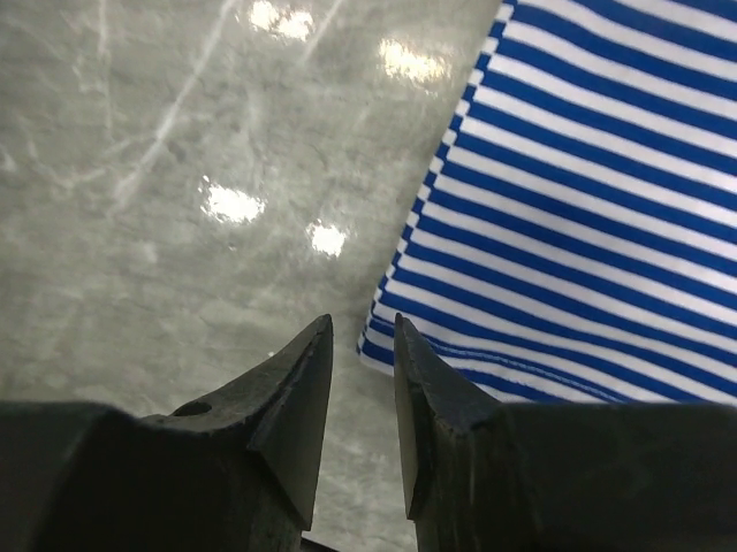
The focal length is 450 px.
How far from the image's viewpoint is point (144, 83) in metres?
0.158

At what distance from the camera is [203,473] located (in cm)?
5.0

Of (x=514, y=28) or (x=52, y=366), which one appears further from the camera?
(x=52, y=366)

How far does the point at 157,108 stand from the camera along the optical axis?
159 millimetres

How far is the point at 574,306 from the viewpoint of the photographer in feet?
0.512

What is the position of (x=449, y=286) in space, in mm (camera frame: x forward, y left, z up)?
(160, -25, -4)

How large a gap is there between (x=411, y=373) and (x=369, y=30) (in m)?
0.110

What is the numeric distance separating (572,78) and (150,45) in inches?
5.53

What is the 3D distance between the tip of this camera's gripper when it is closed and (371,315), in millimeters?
17

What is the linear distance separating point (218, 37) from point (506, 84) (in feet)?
0.316

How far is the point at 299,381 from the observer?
9.4cm

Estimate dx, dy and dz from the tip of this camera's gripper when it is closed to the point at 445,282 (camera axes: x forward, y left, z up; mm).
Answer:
(11, -29, 16)

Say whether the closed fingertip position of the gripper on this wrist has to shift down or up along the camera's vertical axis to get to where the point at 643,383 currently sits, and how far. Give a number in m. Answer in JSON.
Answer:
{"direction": "down", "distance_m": 0.020}

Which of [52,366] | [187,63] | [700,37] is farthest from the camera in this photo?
[52,366]

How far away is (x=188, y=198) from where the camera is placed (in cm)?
16.6

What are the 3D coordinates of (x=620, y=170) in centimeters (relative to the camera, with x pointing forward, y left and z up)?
(14.2, -7.7, 3.3)

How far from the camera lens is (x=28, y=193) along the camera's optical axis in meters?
0.175

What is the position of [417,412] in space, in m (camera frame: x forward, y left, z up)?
(0.076, -0.007, -0.023)

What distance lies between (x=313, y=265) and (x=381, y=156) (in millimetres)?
46

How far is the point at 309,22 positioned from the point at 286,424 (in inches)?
4.98

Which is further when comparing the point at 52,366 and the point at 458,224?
the point at 52,366

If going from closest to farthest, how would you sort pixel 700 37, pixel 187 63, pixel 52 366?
pixel 700 37
pixel 187 63
pixel 52 366

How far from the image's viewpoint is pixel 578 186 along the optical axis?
14.5 centimetres

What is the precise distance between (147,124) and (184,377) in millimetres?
100

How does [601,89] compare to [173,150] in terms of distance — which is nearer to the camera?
[601,89]

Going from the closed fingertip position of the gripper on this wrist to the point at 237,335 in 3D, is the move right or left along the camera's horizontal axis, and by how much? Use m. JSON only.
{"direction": "left", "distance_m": 0.050}

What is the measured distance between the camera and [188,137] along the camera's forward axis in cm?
16.0
